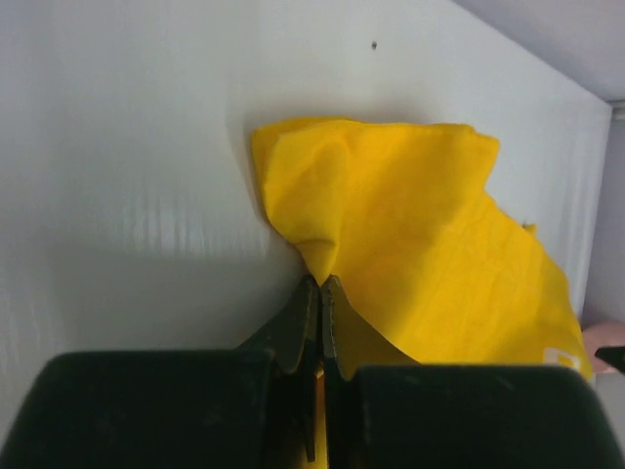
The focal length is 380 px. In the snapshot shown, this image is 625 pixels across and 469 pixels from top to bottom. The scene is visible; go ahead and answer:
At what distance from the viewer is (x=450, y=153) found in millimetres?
170

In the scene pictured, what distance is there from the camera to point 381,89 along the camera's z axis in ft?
0.522

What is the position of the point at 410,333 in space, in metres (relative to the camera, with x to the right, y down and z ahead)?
(0.043, 0.046, 0.177)

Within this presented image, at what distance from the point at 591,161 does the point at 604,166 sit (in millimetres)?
150

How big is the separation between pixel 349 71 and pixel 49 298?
121 mm

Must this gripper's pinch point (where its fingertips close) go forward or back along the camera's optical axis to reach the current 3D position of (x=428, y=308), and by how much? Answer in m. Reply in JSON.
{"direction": "forward", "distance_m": 0.038}

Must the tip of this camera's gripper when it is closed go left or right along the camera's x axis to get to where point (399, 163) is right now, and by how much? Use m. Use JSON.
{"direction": "right", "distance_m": 0.035}

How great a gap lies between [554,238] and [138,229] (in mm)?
473

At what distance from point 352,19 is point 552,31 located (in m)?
0.212

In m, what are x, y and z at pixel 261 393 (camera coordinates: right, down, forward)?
(-0.005, 0.015, 0.035)

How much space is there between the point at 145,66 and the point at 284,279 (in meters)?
0.078

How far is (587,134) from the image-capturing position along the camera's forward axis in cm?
49.1

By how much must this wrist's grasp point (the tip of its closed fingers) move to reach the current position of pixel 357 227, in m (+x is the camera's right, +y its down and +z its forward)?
(0.016, -0.022, 0.010)

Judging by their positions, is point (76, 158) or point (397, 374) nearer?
point (397, 374)

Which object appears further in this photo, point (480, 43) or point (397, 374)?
point (480, 43)

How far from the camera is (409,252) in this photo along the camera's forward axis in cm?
16.8

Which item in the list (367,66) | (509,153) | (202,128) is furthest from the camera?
(509,153)

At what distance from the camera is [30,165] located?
0.263 ft

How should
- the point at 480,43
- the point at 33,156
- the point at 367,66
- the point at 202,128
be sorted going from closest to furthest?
the point at 33,156 < the point at 202,128 < the point at 367,66 < the point at 480,43

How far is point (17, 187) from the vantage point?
7.9cm

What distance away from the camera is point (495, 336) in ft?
0.935

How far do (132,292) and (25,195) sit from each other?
33mm

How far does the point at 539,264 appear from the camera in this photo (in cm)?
32.8

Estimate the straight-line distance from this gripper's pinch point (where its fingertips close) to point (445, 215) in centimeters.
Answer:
6.8

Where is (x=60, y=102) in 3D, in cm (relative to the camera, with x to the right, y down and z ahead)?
(-5.6, -2.9, 8.2)

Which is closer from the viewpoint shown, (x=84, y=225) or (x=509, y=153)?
(x=84, y=225)

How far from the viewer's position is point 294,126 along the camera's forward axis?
12.4 centimetres
